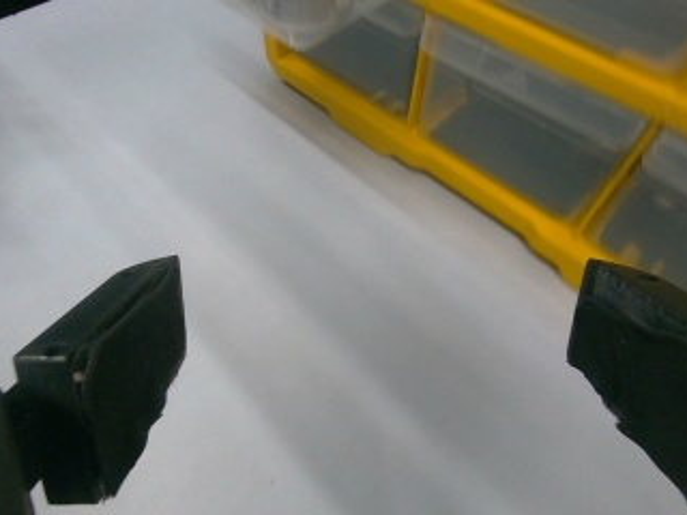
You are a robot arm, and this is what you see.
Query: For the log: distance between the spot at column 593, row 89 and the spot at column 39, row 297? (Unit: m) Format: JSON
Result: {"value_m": 0.306}
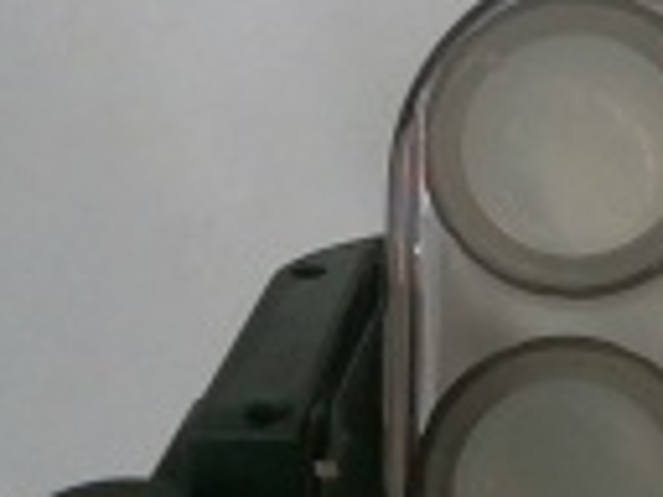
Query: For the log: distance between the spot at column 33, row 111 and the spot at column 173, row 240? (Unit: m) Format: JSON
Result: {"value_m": 0.029}
